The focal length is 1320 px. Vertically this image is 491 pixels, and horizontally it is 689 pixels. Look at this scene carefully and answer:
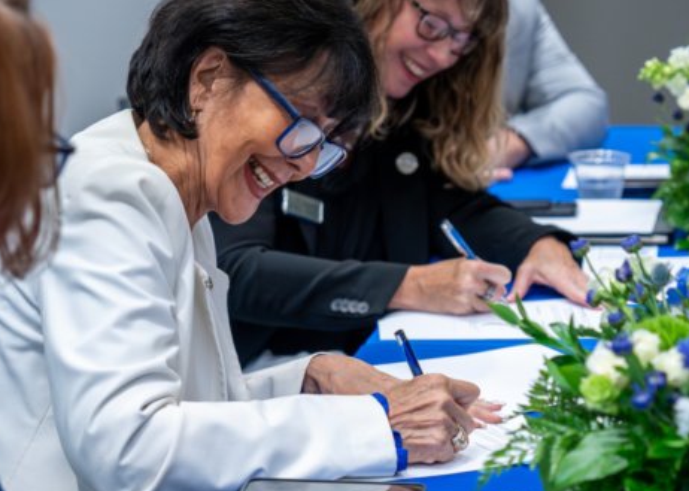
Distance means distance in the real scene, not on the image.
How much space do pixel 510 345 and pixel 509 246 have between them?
0.66 meters

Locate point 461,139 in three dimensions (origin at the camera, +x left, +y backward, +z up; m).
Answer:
(-0.28, -3.12, 0.25)

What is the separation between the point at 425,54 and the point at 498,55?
25 centimetres

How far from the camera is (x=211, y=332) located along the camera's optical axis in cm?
187

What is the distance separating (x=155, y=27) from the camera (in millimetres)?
1914

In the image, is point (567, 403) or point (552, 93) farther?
point (552, 93)

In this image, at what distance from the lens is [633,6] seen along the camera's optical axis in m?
6.55

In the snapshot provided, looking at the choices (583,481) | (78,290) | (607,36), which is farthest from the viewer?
(607,36)

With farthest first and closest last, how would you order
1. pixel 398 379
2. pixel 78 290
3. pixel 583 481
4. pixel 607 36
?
1. pixel 607 36
2. pixel 398 379
3. pixel 78 290
4. pixel 583 481

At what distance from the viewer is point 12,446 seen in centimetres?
172

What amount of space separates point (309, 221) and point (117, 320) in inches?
52.7

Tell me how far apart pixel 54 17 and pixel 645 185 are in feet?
5.91

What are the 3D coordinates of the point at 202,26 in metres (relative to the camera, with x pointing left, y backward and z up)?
(0.20, -1.85, 0.31)

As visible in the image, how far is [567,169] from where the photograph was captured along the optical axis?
3854 mm

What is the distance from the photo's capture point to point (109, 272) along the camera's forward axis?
1.59 meters

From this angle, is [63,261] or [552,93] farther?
[552,93]

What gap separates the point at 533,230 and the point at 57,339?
4.90 ft

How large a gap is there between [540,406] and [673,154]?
5.77 feet

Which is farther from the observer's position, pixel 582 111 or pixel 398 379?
pixel 582 111

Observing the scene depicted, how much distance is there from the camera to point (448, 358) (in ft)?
7.11

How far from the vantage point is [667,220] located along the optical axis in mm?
2956

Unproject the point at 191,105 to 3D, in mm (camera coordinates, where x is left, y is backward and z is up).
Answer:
(216, -1864, 199)

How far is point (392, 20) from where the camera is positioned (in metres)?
2.92
